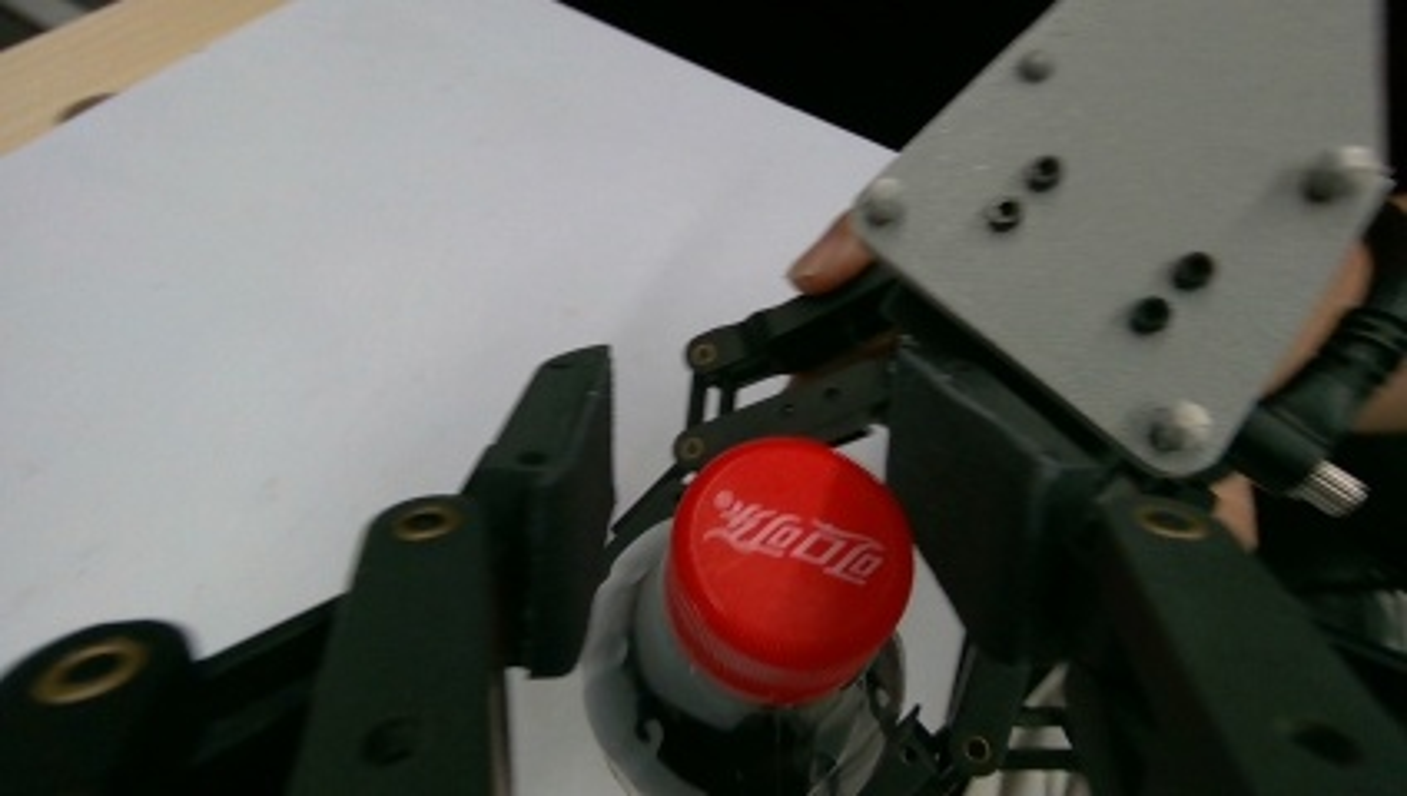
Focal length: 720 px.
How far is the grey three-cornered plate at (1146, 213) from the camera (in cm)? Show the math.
Physical span ≈ 5.2 cm
Opposite edges: (1015, 44), (1326, 282)
Span in the image = √((1326 - 1015)² + (282 - 44)²) = 392 px
Depth = focal length × physical span / span in the image = 720 × 5.2 / 392 = 9.6 cm
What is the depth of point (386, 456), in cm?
29.7
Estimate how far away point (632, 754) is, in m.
0.13
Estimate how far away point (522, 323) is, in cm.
34.7
